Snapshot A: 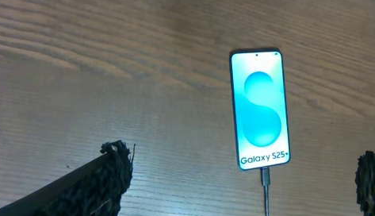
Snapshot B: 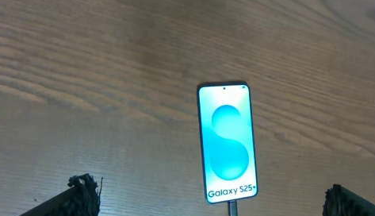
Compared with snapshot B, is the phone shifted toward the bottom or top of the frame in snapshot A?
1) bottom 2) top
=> 2) top
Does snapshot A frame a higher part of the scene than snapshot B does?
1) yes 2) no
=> 2) no
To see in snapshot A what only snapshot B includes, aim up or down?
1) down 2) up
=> 2) up
